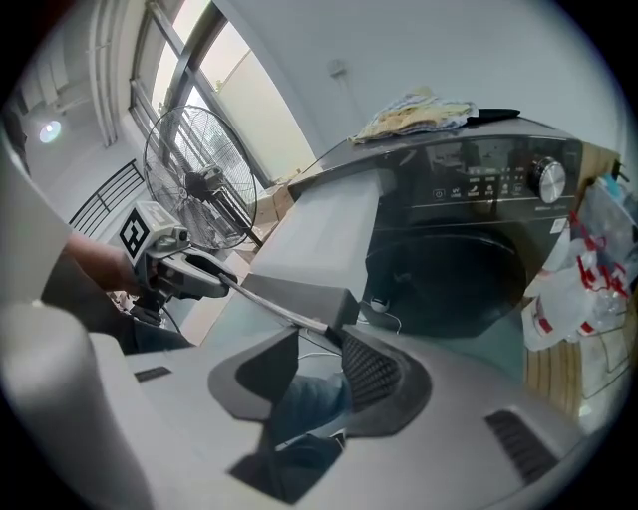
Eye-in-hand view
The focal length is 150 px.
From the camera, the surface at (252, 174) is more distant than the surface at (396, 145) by 150 cm.
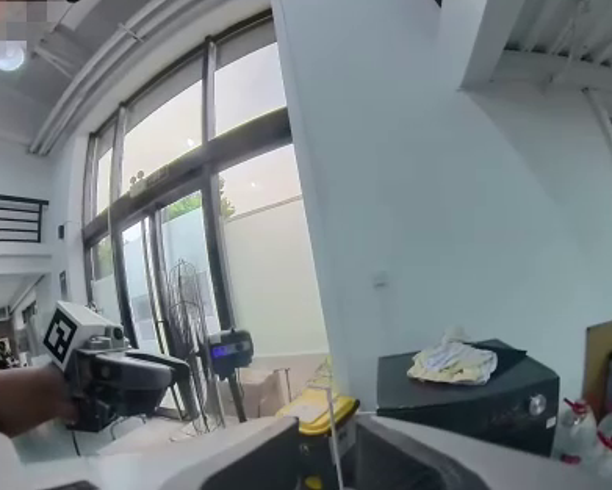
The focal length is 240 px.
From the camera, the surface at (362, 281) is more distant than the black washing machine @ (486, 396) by 90 cm.
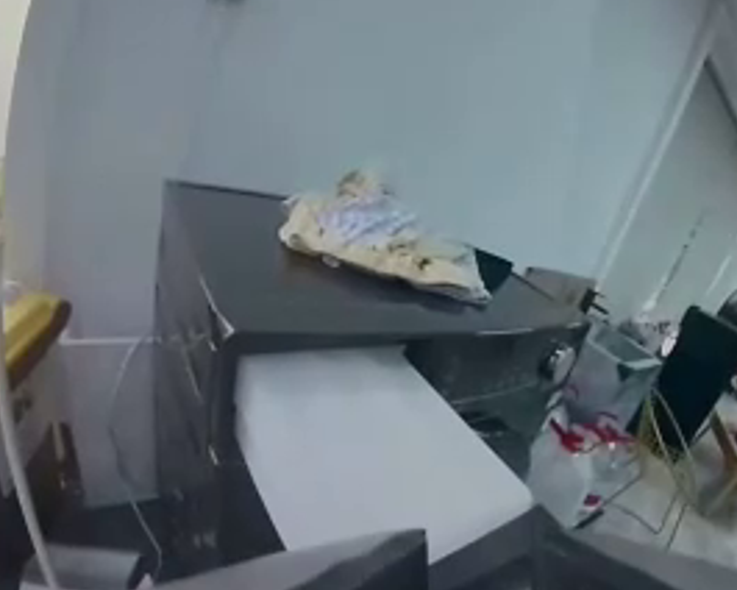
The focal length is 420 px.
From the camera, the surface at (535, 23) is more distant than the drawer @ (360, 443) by 82 cm.
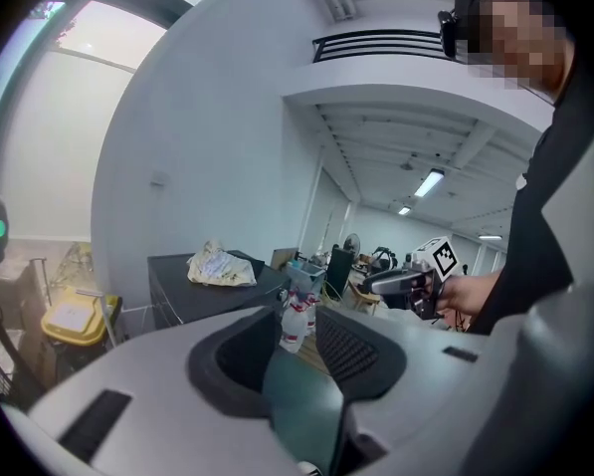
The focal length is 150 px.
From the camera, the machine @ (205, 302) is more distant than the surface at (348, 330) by 37 cm.
